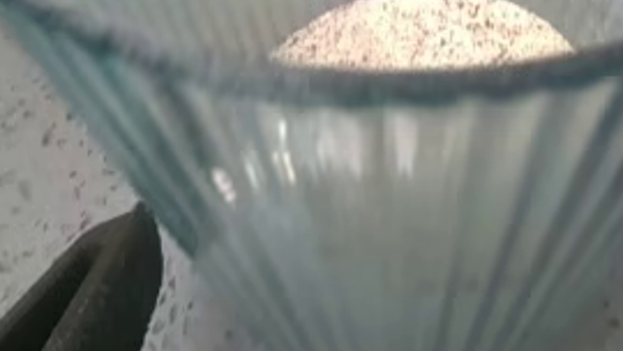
Q: Which one's nearer, pixel column 185, row 329 or pixel column 402, row 10?
A: Pixel column 185, row 329 sits closer.
Q: Estimate the distance from the camera to pixel column 254, row 340. [inches]
A: Maybe 5.9 inches.
Q: Please tell me the depth of pixel column 508, row 1 as seen from the camera. [inches]
A: It's about 7.1 inches away.
Q: Distance of pixel column 508, row 1 relative to pixel column 441, row 49? [inches]
A: The distance is about 0.8 inches.
